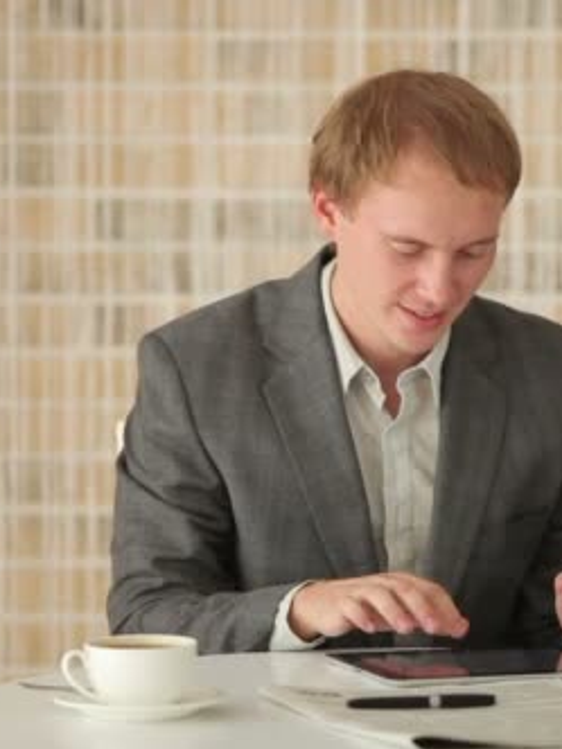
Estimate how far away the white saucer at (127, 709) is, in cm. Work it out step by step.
Opposite edges: (53, 703), (221, 701)
Physical size across the line of sight ≈ 14.3 cm
Apparent size = √((221 - 53)² + (703 - 701)²) = 168 px
Focal length ≈ 3190 px
Depth = focal length · physical size / apparent size = 3190 · 14.3 / 168 = 271.5 cm
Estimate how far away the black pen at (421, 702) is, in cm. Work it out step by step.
Opposite edges: (346, 702), (496, 700)
Physical size across the line of sight ≈ 13.1 cm
Apparent size = √((496 - 346)² + (702 - 700)²) = 150 px
Depth = focal length · physical size / apparent size = 3190 · 13.1 / 150 = 278.6 cm
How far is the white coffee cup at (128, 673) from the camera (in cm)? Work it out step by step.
Opposite edges: (60, 669), (196, 669)
Physical size across the line of sight ≈ 11.7 cm
Apparent size = 196 - 60 = 136 px
Depth = focal length · physical size / apparent size = 3190 · 11.7 / 136 = 274.4 cm
